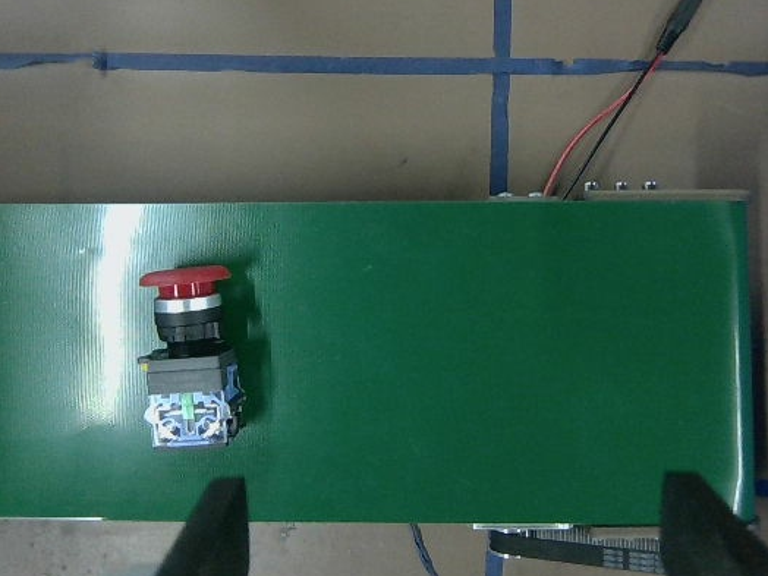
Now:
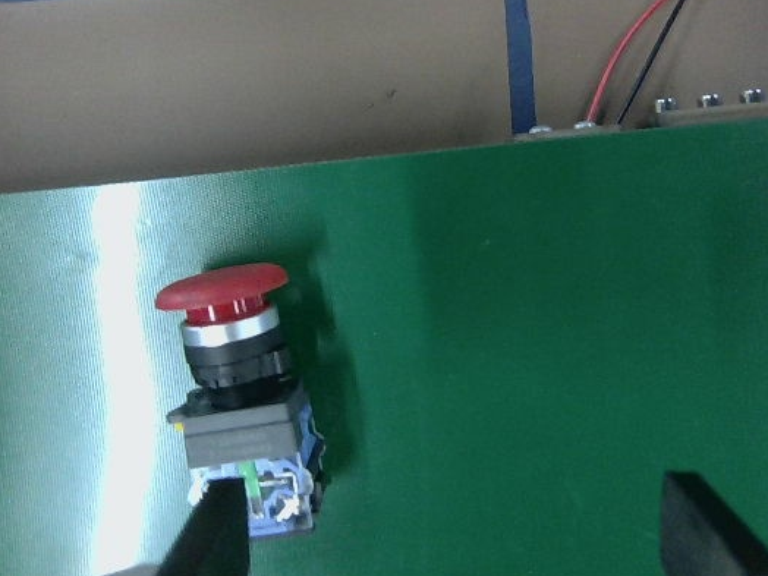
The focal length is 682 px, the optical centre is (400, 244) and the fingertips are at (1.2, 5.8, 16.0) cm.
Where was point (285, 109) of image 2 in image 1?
[323, 163]
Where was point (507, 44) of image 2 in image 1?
[491, 135]
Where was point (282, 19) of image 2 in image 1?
[330, 101]
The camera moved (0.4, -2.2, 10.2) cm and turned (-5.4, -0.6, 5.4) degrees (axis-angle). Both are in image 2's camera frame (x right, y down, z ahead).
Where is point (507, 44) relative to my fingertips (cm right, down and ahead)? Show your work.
Match in image 1: (491, 135)
Lens distortion: small
With the camera's turn undone = (491, 135) rotated by (5.4, 0.6, -5.4) degrees = (486, 59)
Shift in x = 486 - 507 = -21 px
Pixels from centre = 486 - 400 = 86 px
Depth = (focal length * move right - pixels from centre * move ahead) / shift = (682 * 0.4 - 86 * 10.2) / (-21) = (272.8 - 877.2) / (-21) = -604.4 / (-21) = 28.8 cm
Right of the camera = (x - centre x) * depth / focal length = (507 - 400) * 28.8 / 682 = 4.5 cm
Down from the camera = (y - centre y) * depth / focal length = (44 - 244) * 28.8 / 682 = -8.4 cm
Offset = (right, down, depth) - fingertips = (4.5, -8.4, 28.8) - (1.2, 5.8, 16.0) = (3.3, -14.2, 12.8) cm
Would the fingertips close on that exact spot? no
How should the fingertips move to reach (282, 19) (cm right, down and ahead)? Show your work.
Match in image 1: (330, 101)
Lens distortion: small
With the camera's turn undone = (330, 101) rotated by (5.4, 0.6, -5.4) degrees = (319, 40)
Shift in x = 319 - 282 = 37 px
Pixels from centre = 319 - 400 = -81 px
Depth = (focal length * move right - pixels from centre * move ahead) / shift = (682 * 0.4 - (-81) * 10.2) / 37 = (272.8 - (-826.2)) / 37 = 1099 / 37 = 29.7 cm
Right of the camera = (x - centre x) * depth / focal length = (282 - 400) * 29.7 / 682 = -5.1 cm
Down from the camera = (y - centre y) * depth / focal length = (19 - 244) * 29.7 / 682 = -9.8 cm
Offset = (right, down, depth) - fingertips = (-5.1, -9.8, 29.7) - (1.2, 5.8, 16.0) = (-6.3, -15.6, 13.7) cm
Would the fingertips close on that exact spot? no
